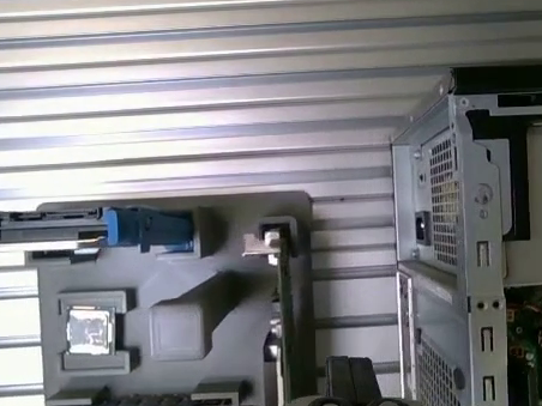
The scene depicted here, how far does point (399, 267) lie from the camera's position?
35.6cm

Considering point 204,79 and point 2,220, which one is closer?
point 2,220

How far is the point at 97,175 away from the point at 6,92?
0.099 meters

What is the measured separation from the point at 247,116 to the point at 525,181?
23.2 centimetres

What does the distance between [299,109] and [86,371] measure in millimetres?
262

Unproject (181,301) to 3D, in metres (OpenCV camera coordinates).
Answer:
(-0.045, 0.050, 0.241)

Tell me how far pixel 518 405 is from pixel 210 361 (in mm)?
244

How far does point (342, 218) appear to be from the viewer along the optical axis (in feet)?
1.231

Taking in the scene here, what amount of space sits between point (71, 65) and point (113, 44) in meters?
0.037

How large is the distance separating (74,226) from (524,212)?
0.684 ft

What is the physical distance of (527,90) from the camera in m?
0.206

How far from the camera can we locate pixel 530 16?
36.4cm

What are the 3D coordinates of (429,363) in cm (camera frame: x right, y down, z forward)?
(9.4, 9.5, 26.9)

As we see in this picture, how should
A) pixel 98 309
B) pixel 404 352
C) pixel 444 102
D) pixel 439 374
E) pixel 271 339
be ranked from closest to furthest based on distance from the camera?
pixel 444 102 < pixel 439 374 < pixel 271 339 < pixel 404 352 < pixel 98 309

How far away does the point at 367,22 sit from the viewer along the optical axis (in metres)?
0.376

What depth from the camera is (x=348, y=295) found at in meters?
0.373

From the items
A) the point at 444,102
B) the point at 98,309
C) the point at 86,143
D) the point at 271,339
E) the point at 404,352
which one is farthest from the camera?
the point at 86,143

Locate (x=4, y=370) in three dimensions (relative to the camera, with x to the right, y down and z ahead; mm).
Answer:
(-214, 136, 394)

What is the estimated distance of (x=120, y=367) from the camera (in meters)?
0.370

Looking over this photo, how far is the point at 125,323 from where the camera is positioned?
379 millimetres

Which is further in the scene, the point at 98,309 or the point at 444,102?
the point at 98,309

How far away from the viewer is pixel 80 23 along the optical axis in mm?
398
